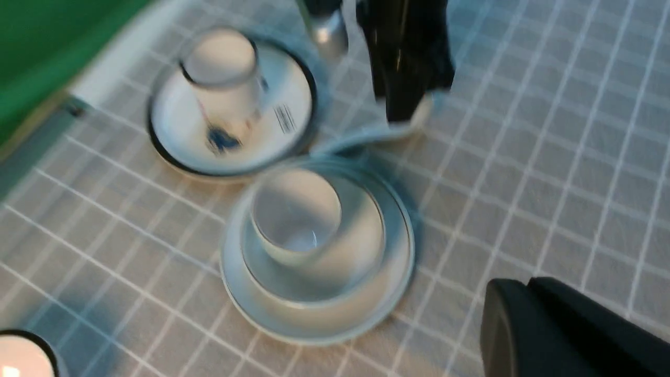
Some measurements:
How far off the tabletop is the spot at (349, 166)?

Its height is 1.8 centimeters.

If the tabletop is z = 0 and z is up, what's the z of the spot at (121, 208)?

Its height is 0.0 centimeters.

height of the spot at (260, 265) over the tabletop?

It's 4.1 centimeters up.

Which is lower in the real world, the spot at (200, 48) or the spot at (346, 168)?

It's the spot at (346, 168).

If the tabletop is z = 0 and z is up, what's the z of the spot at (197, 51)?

It's 8.3 centimeters up.

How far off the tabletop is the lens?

The camera is at 42.7 centimeters.

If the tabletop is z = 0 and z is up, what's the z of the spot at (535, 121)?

It's 0.0 centimeters up.

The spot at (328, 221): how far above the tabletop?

Its height is 7.3 centimeters.

